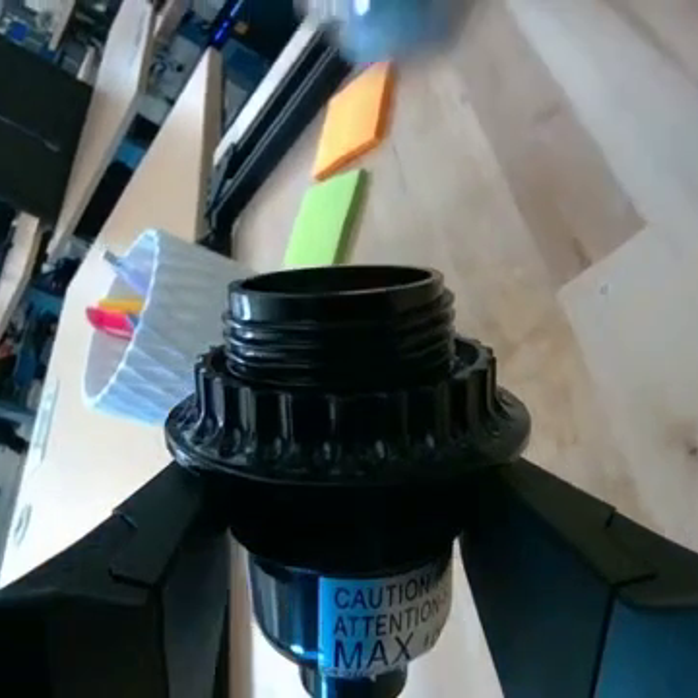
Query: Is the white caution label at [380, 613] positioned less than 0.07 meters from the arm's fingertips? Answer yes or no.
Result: Yes
